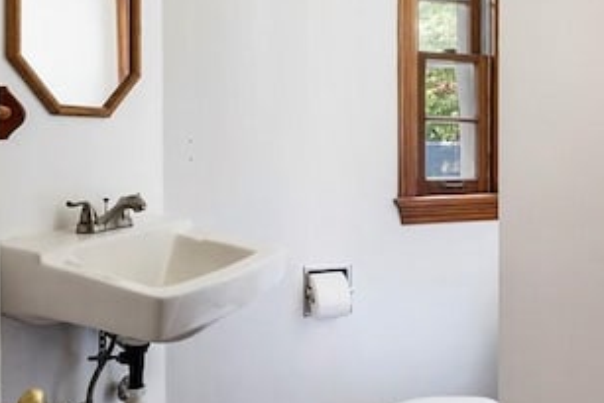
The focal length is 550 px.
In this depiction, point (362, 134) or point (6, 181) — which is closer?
point (6, 181)

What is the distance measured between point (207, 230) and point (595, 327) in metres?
1.19

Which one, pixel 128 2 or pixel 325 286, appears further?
pixel 325 286

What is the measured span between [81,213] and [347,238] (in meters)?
0.88

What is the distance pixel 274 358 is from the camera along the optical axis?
1.82m

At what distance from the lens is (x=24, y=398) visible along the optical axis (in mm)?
559

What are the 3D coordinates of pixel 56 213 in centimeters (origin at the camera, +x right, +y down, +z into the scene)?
(-58, 2, 130)

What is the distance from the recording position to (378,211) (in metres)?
1.89

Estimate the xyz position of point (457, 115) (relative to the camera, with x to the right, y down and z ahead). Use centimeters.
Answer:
(58, -33, 203)

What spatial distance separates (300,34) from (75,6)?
0.69m

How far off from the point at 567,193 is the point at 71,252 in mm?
956

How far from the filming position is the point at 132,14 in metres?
1.48

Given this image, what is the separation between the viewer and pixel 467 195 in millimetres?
2001

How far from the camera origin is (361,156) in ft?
6.08

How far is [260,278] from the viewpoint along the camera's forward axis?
1.27 meters

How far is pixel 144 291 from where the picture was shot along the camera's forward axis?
1034 millimetres

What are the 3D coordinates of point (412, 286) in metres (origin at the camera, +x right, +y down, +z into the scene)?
(0.39, 0.29, 1.96)

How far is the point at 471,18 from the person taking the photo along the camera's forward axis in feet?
6.60

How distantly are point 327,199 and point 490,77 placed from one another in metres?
0.80

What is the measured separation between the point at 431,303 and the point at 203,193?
91 centimetres

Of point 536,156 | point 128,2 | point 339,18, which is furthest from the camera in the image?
point 339,18

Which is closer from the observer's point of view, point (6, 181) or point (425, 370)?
point (6, 181)

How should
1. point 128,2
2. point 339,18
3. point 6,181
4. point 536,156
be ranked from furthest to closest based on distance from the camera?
point 339,18 > point 128,2 > point 6,181 > point 536,156
